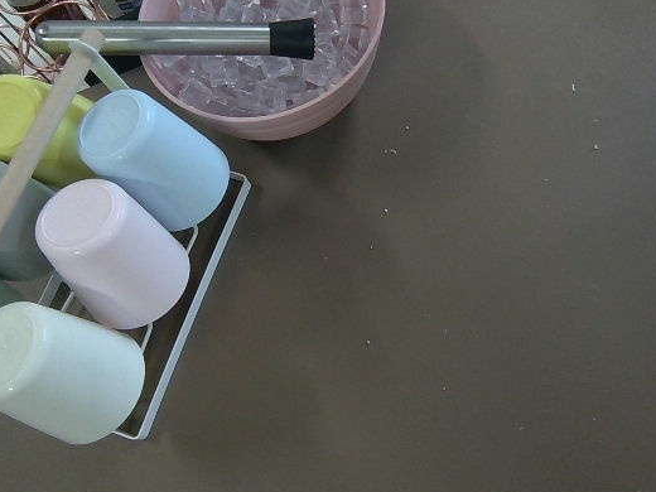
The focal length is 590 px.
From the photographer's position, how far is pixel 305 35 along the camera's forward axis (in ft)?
1.476

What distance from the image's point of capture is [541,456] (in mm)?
411

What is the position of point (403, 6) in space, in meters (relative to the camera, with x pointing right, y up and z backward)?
(0.072, 0.229, -0.555)

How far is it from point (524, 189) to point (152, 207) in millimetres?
291

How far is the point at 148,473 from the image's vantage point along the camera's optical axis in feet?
1.472

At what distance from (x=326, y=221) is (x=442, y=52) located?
193mm

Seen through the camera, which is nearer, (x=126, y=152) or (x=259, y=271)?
(x=126, y=152)

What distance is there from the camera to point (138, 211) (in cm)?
36.0

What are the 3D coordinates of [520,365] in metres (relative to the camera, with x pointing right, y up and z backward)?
(0.142, -0.088, -0.433)

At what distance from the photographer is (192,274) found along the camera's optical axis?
1.624ft

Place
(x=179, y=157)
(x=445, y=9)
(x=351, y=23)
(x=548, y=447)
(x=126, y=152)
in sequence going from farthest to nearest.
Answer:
1. (x=445, y=9)
2. (x=351, y=23)
3. (x=548, y=447)
4. (x=179, y=157)
5. (x=126, y=152)

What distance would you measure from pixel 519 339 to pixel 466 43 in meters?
0.272

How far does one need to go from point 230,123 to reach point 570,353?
303 mm

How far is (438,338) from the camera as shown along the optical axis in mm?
449

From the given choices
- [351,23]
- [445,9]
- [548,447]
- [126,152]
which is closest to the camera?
[126,152]

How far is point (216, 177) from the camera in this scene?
16.11 inches

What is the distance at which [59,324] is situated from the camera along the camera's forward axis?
336 mm

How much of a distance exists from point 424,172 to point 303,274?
0.440 feet

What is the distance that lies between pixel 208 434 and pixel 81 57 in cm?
28.2

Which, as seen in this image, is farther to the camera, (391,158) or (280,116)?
(391,158)

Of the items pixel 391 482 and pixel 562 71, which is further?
pixel 562 71

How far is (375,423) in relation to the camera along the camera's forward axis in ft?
1.429

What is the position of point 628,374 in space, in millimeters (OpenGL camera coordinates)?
(216, -92, -420)
